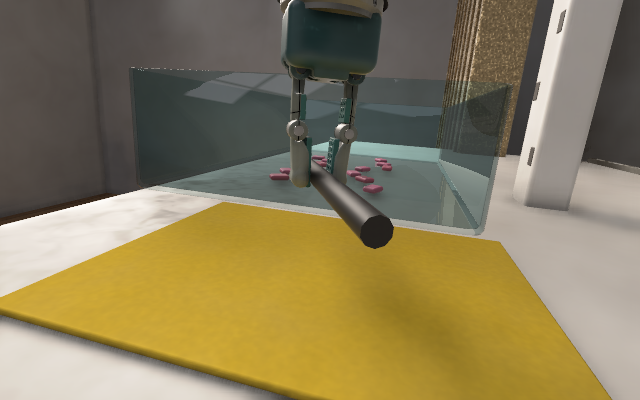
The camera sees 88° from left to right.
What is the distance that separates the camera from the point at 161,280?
0.195m

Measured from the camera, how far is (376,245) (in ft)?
0.428

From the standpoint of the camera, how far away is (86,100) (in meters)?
2.837

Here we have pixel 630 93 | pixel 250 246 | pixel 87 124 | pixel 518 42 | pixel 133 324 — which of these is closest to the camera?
pixel 133 324

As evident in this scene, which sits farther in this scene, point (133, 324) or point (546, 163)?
point (546, 163)

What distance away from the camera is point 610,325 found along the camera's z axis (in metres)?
0.188

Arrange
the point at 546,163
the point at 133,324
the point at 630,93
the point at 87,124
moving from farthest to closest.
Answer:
the point at 87,124 → the point at 630,93 → the point at 546,163 → the point at 133,324

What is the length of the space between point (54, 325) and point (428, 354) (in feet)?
0.554

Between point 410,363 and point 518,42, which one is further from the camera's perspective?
point 518,42

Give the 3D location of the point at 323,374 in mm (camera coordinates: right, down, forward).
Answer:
(1, 69, 133)

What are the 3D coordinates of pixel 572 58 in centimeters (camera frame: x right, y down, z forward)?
(30.8, -17.3, 40.8)

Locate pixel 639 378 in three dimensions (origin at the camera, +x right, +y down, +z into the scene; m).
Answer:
(0.142, 0.079, 0.148)

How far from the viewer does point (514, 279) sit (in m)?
0.227

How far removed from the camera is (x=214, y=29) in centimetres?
252.1

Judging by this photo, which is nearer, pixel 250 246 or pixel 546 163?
pixel 250 246

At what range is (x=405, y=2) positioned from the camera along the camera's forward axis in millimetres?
2150

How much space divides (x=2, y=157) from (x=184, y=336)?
304.7 cm

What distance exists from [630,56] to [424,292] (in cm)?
181.2

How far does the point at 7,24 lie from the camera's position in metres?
2.232

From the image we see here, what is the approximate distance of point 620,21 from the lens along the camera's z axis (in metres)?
1.482

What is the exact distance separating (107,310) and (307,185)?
13.2 cm

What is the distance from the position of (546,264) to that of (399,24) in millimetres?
2290

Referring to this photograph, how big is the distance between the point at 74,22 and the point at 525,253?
137.87 inches
